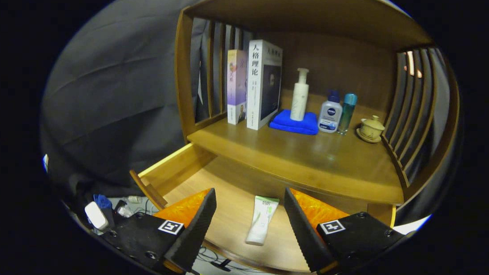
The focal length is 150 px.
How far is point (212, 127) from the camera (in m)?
0.401
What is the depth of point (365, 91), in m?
0.379
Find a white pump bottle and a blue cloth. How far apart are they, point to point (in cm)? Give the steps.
White pump bottle: pixel (302, 86), depth ~ 39.5 cm
Blue cloth: pixel (304, 126), depth ~ 37.6 cm
Gap across the image ~ 13.8 cm
Depth gap = 39.5 - 37.6 = 1.9 cm
Total distance = sqrt(gap across the image**2 + depth gap**2) = sqrt(13.8**2 + 1.9**2) = 13.9 cm
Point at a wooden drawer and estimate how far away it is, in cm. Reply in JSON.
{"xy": [191, 171], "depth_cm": 34.2}
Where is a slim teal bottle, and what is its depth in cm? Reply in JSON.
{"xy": [349, 103], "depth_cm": 34.1}
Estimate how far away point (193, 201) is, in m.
0.106
